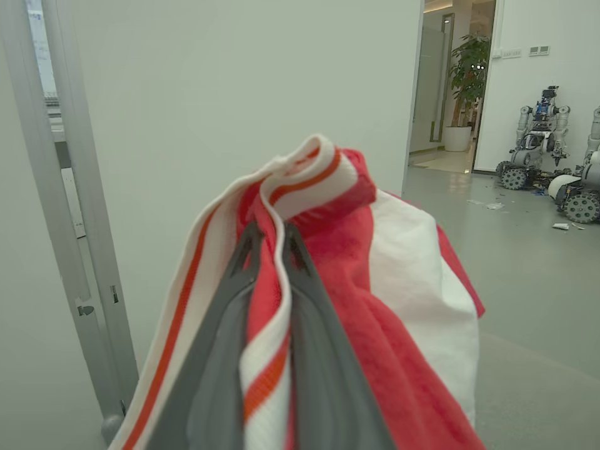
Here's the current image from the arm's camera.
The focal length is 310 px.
Out of the spot at (2, 69) and the spot at (9, 261), the one further from the camera is the spot at (9, 261).
The distance from the spot at (500, 397) to the spot at (150, 162) is 0.67m.
Seen from the camera, the spot at (500, 397) lies at a depth of 0.50m.
From the spot at (595, 63) to the spot at (31, 38) it is 4.20m.
